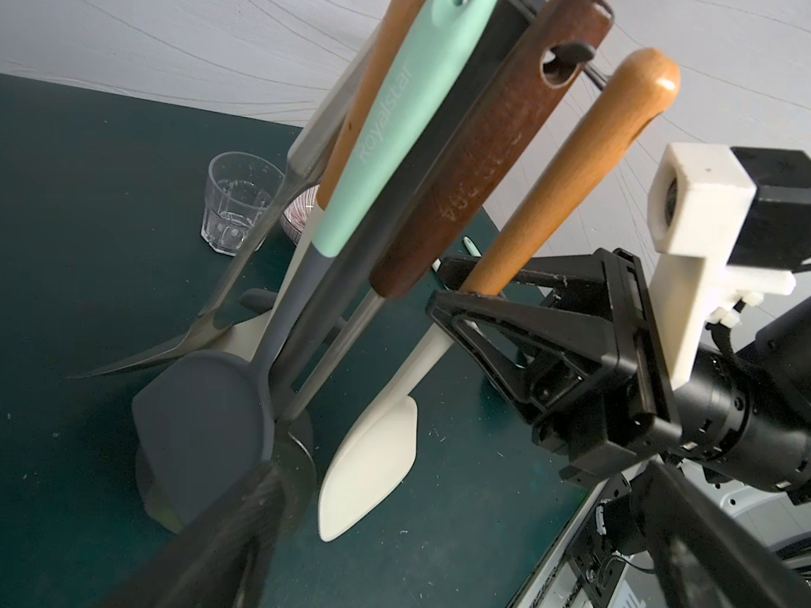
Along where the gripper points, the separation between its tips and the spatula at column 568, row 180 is 72 mm.
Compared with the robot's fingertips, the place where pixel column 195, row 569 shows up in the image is lower.
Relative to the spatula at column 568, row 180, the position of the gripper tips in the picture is lower.
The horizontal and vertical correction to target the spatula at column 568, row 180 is 37 mm to the right and 50 mm up.
